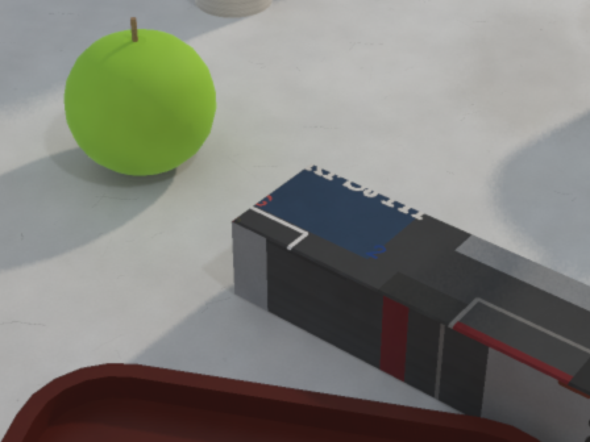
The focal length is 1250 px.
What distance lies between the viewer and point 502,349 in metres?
0.394

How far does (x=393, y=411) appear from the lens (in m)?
0.405

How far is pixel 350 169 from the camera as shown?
21.19 inches

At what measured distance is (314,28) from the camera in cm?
64.1

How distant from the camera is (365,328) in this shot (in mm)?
431

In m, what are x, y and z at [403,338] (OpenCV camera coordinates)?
(0.037, 0.040, 0.421)

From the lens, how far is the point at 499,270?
42.6 centimetres

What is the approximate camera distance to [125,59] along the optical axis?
50.1 centimetres

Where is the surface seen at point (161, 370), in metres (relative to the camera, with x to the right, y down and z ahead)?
(-0.045, 0.050, 0.421)

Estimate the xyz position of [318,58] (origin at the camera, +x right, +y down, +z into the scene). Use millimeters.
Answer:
(11, -80, 615)

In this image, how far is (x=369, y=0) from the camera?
665 mm

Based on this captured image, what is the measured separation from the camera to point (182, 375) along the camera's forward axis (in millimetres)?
419
